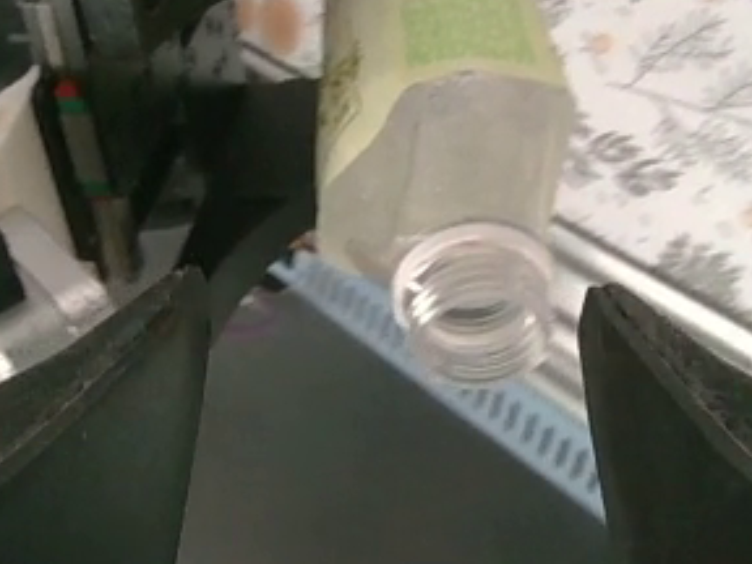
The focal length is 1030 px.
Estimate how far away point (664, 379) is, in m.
0.10
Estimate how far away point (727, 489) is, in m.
0.08
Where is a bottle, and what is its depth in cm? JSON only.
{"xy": [442, 103], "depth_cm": 20.3}
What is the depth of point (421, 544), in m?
0.61
